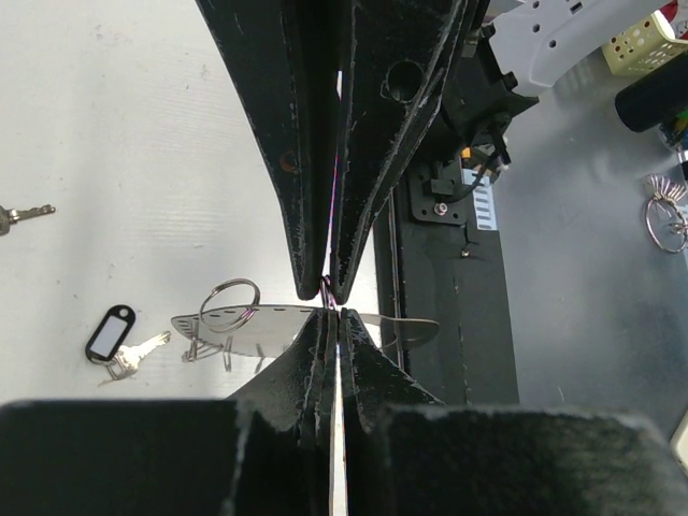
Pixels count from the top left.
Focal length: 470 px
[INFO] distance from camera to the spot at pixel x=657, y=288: 24.2 inches
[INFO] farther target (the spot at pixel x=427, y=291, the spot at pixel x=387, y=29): the spot at pixel x=427, y=291
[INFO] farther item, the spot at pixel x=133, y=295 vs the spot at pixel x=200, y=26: the spot at pixel x=200, y=26
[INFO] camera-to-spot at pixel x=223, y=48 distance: 4.1 inches
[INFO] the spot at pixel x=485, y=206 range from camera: 21.1 inches
